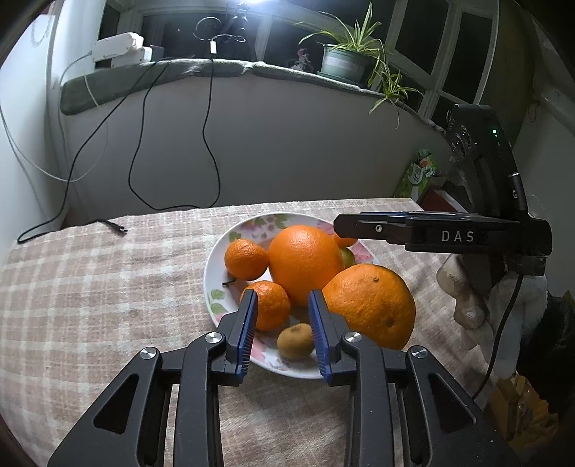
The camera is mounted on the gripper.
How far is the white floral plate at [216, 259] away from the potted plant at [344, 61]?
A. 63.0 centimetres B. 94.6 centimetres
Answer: A. 63.0 centimetres
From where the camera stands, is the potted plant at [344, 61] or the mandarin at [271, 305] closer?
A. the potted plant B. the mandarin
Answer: B. the mandarin
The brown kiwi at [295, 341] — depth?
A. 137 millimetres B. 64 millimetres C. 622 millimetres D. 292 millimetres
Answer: A. 137 millimetres
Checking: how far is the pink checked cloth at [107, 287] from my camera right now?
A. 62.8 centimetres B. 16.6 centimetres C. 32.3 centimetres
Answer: B. 16.6 centimetres
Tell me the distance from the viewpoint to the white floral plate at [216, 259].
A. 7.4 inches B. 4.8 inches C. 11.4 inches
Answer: A. 7.4 inches
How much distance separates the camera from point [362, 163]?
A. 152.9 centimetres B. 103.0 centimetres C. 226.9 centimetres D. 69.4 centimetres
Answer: D. 69.4 centimetres
